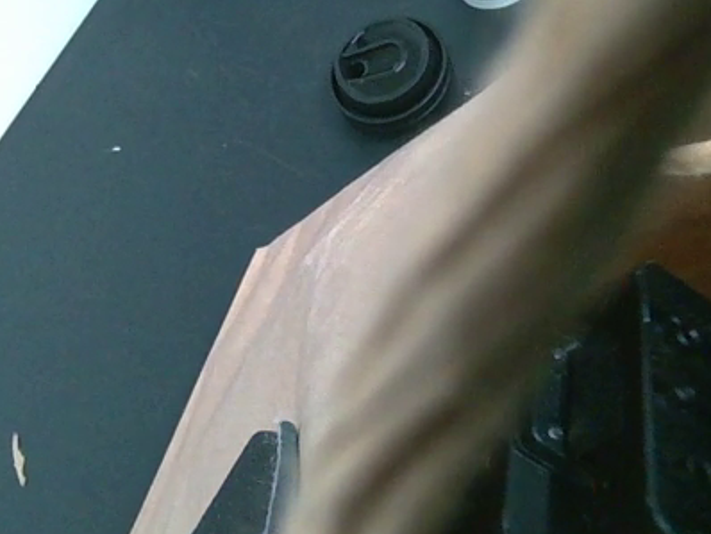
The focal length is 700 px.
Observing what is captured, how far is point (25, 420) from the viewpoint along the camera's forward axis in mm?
483

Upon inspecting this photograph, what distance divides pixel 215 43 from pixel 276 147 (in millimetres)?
160

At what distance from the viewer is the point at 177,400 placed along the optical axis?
456 mm

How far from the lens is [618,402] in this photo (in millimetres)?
140

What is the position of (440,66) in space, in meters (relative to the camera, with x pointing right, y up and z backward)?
(0.059, 0.141, -0.494)

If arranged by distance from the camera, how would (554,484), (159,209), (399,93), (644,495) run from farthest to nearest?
(159,209) → (399,93) → (554,484) → (644,495)

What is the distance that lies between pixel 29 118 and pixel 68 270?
21.3 centimetres

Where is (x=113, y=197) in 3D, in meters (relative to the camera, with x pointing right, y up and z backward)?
(-0.202, 0.058, -0.568)

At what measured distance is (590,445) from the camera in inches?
5.68

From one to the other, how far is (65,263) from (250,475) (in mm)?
522

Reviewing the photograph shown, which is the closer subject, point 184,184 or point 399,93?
point 399,93

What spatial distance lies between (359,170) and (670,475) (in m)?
0.397

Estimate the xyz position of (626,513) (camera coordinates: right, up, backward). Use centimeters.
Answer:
(4.6, -4.2, -12.5)

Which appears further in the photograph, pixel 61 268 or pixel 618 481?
pixel 61 268

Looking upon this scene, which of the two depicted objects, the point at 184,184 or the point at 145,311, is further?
the point at 184,184

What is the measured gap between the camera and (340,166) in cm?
51.3

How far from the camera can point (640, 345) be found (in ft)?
0.469

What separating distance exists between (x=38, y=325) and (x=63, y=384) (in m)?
0.063

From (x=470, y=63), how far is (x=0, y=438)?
0.437m

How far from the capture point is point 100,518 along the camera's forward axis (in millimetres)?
430

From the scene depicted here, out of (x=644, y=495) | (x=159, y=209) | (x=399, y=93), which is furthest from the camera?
(x=159, y=209)

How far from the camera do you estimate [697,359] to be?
14.8 centimetres

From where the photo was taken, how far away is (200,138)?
57.3 cm
